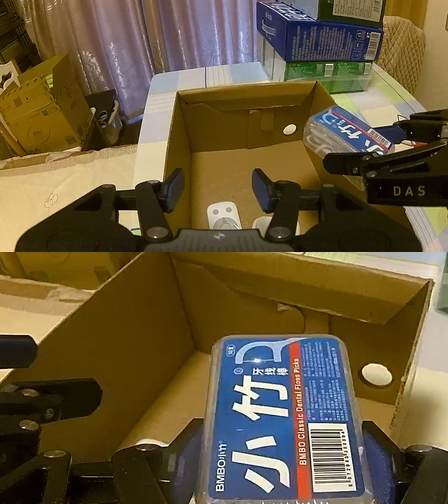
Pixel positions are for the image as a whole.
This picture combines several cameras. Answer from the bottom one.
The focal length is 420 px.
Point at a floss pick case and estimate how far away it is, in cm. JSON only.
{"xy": [284, 429], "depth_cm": 12.4}
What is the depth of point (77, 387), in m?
0.175
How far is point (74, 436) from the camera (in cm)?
27.7
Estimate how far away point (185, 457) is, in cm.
10.7
